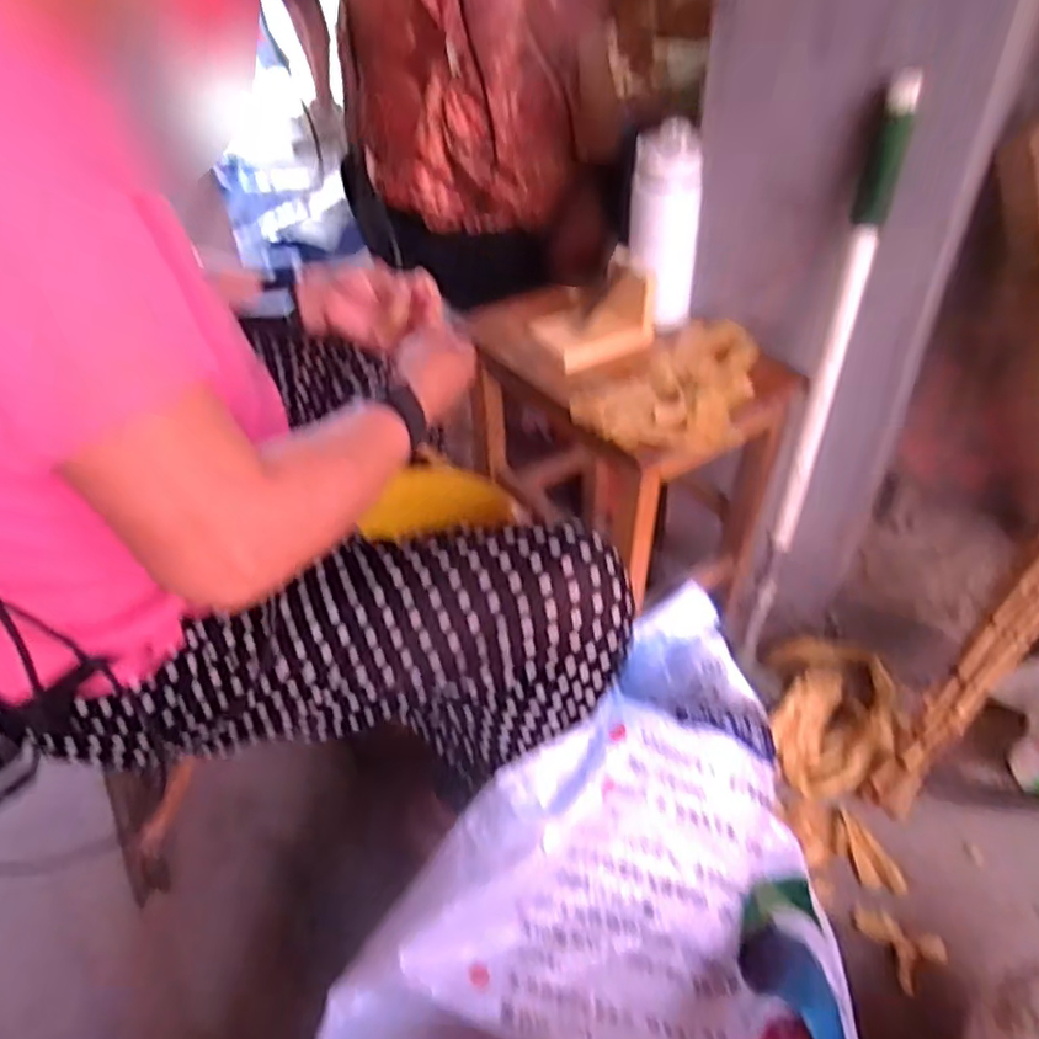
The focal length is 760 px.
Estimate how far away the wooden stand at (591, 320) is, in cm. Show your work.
Edge pixels: (552, 358), (651, 273)
True span ≈ 14.3 cm
Span in the image = √((651 − 552)² + (358 − 273)²) = 130 px
Distance from the camera = focal length × true span / span in the image = 760 × 14.3 / 130 = 83.6 cm
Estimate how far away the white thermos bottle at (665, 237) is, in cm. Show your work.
Edge pixels: (672, 118), (656, 329)
True span ≈ 22.8 cm
Span in the image = √((672 − 656)² + (329 − 118)²) = 212 px
Distance from the camera = focal length × true span / span in the image = 760 × 22.8 / 212 = 81.7 cm
